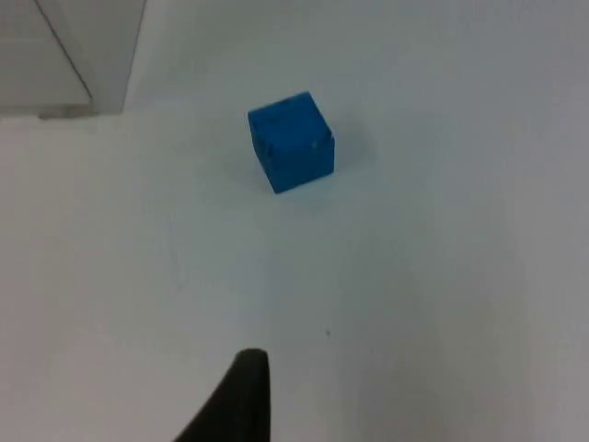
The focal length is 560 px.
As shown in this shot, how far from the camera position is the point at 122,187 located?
445mm

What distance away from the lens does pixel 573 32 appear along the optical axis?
0.504 meters

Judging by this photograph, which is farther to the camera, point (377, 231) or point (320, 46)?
point (320, 46)

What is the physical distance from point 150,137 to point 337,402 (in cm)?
26.2

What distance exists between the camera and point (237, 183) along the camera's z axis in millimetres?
443

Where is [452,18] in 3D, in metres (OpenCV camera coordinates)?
(0.145, -0.200, 0.517)

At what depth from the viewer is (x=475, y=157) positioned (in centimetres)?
44.6

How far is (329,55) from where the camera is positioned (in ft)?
1.651

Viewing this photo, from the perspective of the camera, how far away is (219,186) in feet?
1.450

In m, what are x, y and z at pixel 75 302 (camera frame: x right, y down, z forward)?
(-0.155, 0.046, 0.401)

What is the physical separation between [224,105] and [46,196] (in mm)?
161

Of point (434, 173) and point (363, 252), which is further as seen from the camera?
point (434, 173)

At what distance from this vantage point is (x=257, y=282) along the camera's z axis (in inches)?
15.85

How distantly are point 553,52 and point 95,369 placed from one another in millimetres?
452

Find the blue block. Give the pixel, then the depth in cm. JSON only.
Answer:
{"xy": [290, 141], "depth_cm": 39.7}

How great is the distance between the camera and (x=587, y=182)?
0.430 metres

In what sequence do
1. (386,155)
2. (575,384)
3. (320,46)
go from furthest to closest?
(320,46) → (386,155) → (575,384)
